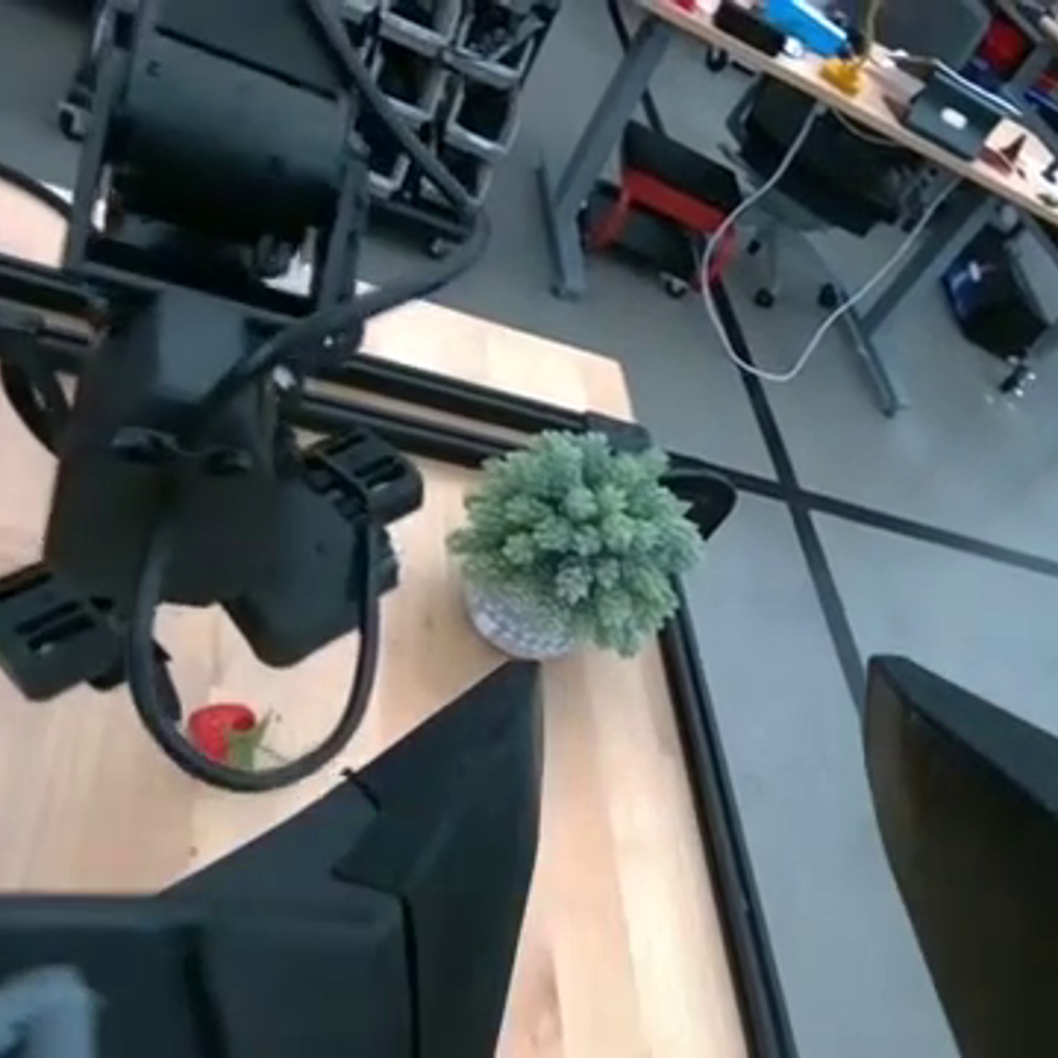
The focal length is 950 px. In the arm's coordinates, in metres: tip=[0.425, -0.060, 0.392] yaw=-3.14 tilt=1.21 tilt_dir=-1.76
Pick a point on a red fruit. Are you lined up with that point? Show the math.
Red fruit: at (216, 721)
Spot straight below the gripper: below the picture
Offset right in the picture ≈ -0.048 m
Offset up in the picture ≈ 0.212 m
Picture right, in the arm's axes = (cos(yaw), sin(yaw)) = (cos(-3.14), sin(-3.14)) = (-1.000, -0.002)
Picture up, in the arm's axes = (-sin(yaw), cos(yaw)) = (0.002, -1.000)
Move = offset right × picture right + offset up × picture up = -0.048 × (-1.000, -0.002) + 0.212 × (0.002, -1.000) = (0.048, -0.212) m
Target = tip + move = (0.425, -0.060) + (0.048, -0.212) = (0.473, -0.272) m
Distance to move = √(0.048² + (-0.212)²) = 0.217 m
Lined up (within 0.02 m)? 0.217 ≥ 0.02, so no
